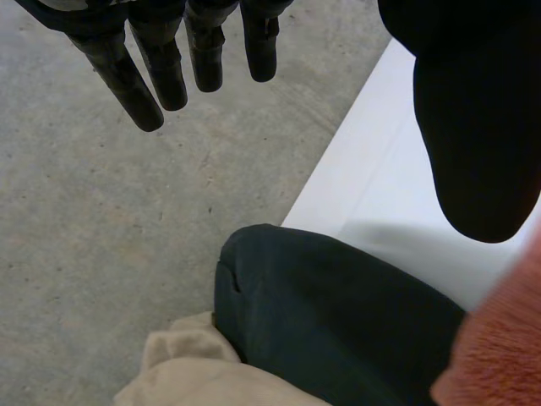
Prompt: How far away does the surface at <5, 275> sit from the point where this was shot? (in millimeters)
Response: 420mm.

Prompt: Can you tell how far the surface at <345, 227> is from the camera? (in millimeters)
Response: 340mm.

Prompt: What's the distance to the surface at <260, 89> from the camera position? (in millimeters)
Response: 494mm.

